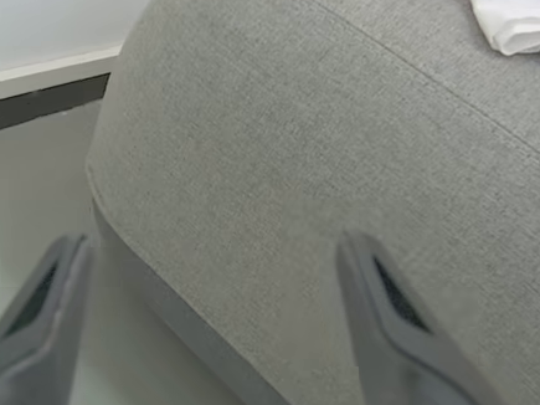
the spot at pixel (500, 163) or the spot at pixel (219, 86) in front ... the spot at pixel (500, 163)
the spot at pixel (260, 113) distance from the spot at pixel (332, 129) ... 44 mm
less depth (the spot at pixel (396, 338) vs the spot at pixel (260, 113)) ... the spot at pixel (396, 338)
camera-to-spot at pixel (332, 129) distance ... 339 mm
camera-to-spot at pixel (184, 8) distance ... 382 mm
